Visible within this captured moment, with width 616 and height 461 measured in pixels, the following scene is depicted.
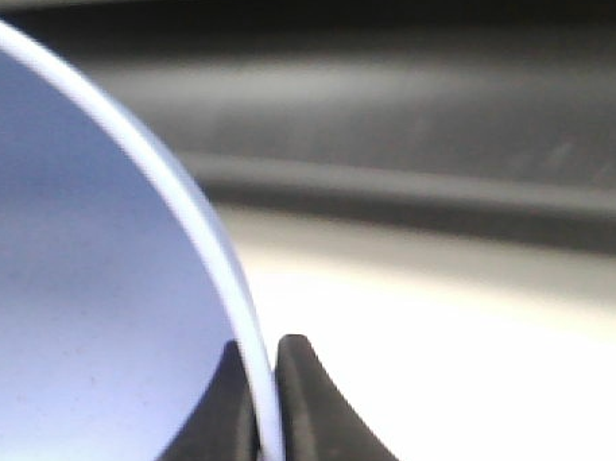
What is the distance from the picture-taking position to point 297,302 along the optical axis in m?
0.41

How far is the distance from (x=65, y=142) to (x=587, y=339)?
29.5cm

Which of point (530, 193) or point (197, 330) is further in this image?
point (530, 193)

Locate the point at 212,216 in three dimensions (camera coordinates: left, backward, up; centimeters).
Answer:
(1.5, -10.3, 0.2)

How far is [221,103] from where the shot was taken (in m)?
0.36

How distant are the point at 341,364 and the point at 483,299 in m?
0.09

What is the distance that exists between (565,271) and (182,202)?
0.968ft

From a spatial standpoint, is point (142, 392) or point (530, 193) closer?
point (142, 392)

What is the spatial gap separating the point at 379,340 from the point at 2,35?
327 millimetres

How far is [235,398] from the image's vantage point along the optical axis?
91mm

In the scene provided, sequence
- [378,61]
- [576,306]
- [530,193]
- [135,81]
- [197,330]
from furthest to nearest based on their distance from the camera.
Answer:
[135,81] > [576,306] > [378,61] > [530,193] > [197,330]

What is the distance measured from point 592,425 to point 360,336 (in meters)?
0.13

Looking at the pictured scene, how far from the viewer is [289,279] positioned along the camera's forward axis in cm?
41.5

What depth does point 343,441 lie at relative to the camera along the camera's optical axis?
8.1 cm

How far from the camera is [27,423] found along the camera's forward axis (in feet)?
0.48

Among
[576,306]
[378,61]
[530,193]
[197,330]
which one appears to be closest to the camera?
[197,330]

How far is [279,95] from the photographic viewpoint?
1.129 ft

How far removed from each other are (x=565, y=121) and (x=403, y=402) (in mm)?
183

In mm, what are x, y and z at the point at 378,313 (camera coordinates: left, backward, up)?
(-41, -391, -48)

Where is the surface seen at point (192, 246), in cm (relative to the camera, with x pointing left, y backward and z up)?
(2.3, -12.9, -0.3)

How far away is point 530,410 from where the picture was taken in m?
0.36

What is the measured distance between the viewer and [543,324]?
35.1 centimetres
